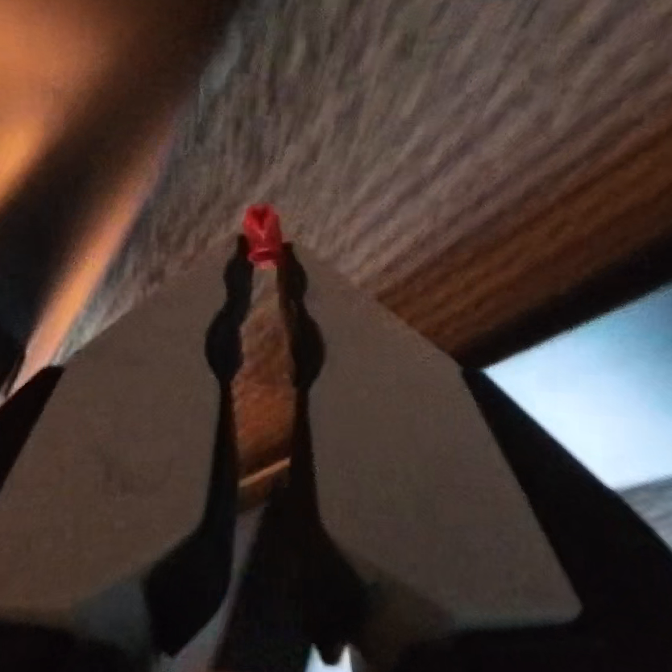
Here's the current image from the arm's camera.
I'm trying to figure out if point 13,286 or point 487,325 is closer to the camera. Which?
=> Point 487,325
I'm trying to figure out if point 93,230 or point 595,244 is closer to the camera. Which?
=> Point 595,244
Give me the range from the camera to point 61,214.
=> 21.1 cm
